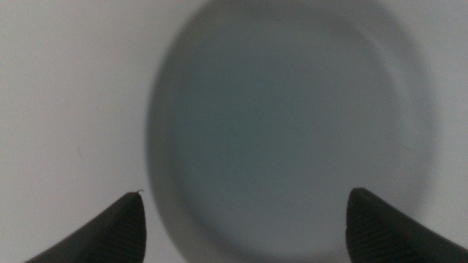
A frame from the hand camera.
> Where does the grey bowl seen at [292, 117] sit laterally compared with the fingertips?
Maybe 3.4cm to the right.
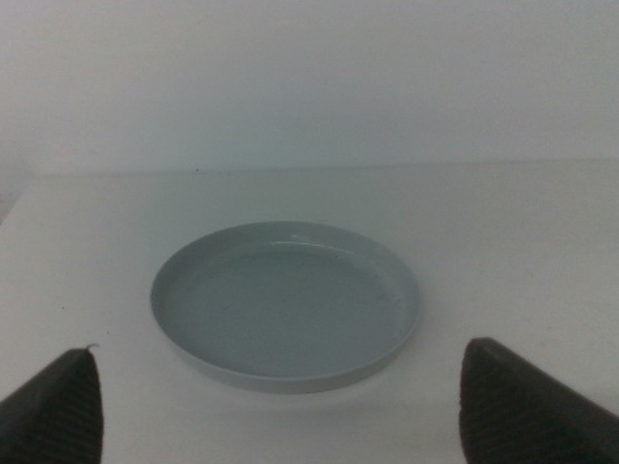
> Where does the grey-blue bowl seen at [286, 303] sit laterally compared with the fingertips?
Maybe 1.4cm to the right.
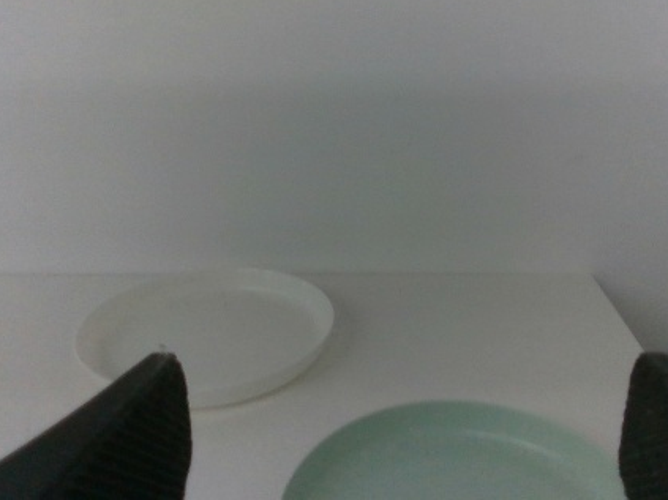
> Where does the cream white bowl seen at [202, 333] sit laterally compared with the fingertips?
Maybe 13.4cm to the left.
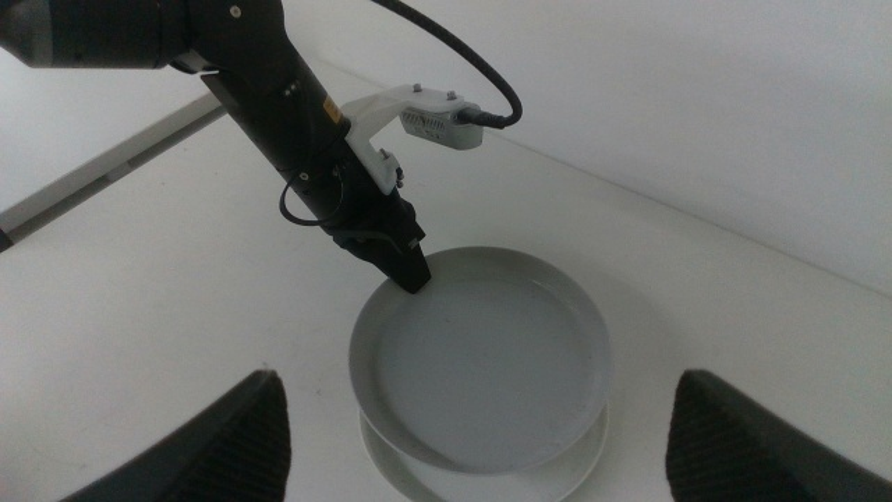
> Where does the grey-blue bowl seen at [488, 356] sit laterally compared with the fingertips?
Maybe 2.6cm to the right.
